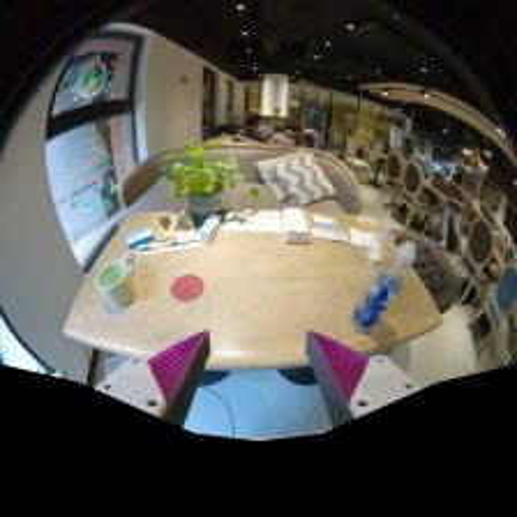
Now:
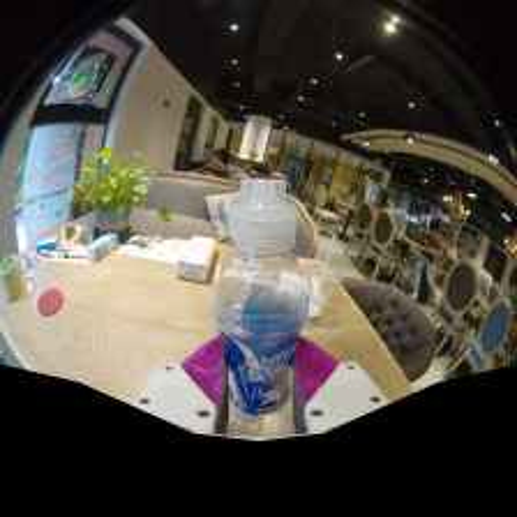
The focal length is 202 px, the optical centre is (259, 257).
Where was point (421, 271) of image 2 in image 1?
[448, 220]
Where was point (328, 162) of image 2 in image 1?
[350, 109]
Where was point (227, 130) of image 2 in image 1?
[243, 90]
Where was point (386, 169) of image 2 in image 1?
[407, 117]
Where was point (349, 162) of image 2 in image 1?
[370, 109]
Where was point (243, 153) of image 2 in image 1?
[266, 110]
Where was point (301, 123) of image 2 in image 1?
[317, 76]
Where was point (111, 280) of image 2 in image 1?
[237, 254]
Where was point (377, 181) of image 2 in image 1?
[400, 127]
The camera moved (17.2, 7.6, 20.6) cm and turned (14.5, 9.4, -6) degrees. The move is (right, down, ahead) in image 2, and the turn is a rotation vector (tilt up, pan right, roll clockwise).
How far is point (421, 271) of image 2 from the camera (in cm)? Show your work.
Match in image 1: (448, 220)
Lens distortion: too large to triangulate
Depth by eye ≈ 221.1 cm
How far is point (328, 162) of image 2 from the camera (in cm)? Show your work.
Match in image 1: (350, 109)
Lens distortion: too large to triangulate
Depth by eye ≈ 580.3 cm
